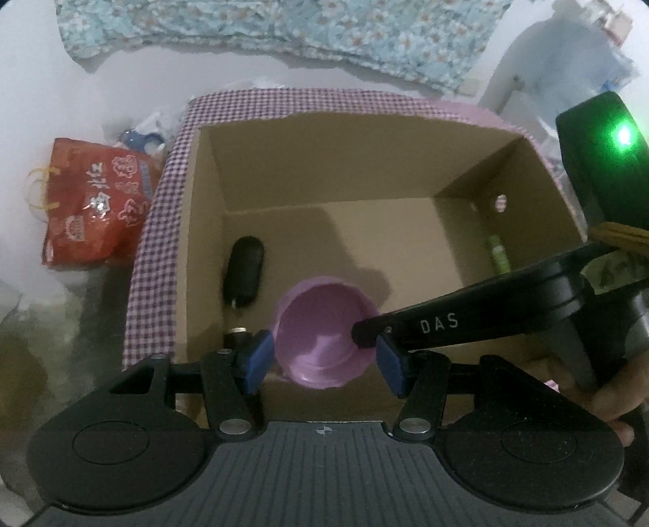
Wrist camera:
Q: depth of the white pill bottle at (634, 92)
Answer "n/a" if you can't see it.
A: n/a
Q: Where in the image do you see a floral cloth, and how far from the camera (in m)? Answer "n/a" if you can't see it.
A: (283, 24), 0.594m
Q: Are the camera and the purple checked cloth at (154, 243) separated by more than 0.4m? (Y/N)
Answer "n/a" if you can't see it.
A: N.
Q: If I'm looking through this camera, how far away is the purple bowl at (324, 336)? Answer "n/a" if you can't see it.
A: Somewhere near 0.164m.
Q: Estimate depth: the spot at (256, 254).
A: 0.253m.
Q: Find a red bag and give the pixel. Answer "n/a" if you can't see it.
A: (93, 202)
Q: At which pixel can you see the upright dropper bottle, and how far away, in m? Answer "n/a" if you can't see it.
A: n/a
